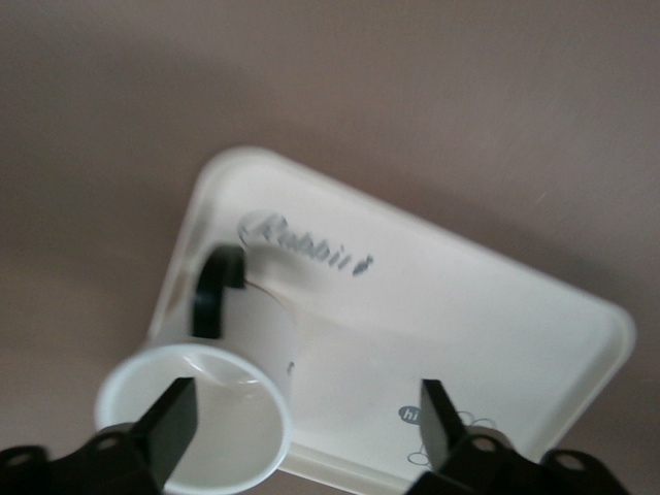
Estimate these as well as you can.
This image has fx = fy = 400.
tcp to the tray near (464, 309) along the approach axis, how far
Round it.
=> 11 centimeters
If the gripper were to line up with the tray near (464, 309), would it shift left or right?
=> right
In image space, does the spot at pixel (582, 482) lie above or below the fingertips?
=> below
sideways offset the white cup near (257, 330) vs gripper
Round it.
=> left by 3 centimeters
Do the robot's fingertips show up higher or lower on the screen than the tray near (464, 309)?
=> lower
